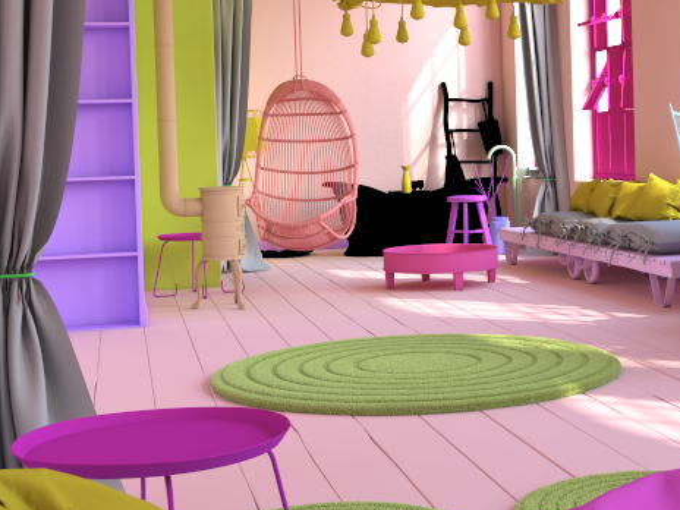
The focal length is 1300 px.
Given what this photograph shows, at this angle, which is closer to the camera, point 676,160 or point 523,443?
point 523,443

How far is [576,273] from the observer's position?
389 inches

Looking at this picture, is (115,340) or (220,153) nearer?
(115,340)

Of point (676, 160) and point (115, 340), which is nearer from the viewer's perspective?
point (115, 340)

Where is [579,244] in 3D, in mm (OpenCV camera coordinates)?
(1771, -78, 9508)

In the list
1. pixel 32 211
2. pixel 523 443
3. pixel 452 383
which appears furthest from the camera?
pixel 452 383

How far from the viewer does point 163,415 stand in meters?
3.25

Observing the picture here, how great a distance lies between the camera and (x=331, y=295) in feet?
31.3

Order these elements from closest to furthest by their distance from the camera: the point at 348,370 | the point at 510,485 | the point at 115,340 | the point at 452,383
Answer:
the point at 510,485, the point at 452,383, the point at 348,370, the point at 115,340

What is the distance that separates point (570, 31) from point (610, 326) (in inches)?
202

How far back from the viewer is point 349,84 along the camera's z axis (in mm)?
13819

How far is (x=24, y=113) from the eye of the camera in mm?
3616

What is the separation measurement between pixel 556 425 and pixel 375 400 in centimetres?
79

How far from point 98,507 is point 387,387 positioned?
3828mm

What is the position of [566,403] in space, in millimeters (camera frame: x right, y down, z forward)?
(924, 608, 5280)

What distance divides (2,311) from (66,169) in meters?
0.41

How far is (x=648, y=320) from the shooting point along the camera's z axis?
757 cm

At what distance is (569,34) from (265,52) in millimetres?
3396

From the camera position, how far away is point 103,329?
8.20m

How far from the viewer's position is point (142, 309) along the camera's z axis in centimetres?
823

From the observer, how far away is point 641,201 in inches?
365

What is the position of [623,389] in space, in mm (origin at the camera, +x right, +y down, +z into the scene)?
(1214, 577, 5519)

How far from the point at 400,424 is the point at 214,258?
13.4 ft
